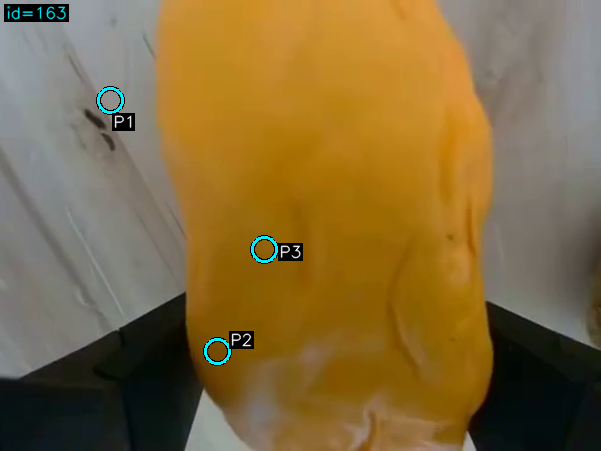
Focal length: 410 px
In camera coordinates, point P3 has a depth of 6.4 centimeters.
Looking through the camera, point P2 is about 6.9 centimeters away.
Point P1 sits 7.6 centimeters from the camera.
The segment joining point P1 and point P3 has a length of 4.3 centimeters.
